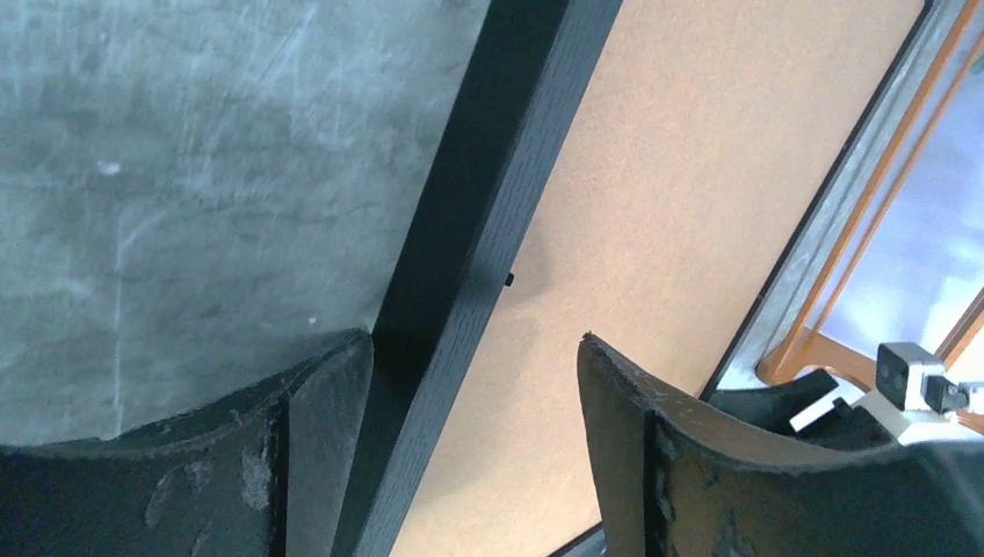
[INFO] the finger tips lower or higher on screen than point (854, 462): higher
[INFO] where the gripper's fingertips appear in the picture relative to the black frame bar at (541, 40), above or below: below
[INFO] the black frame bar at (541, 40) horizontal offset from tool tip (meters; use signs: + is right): +0.018
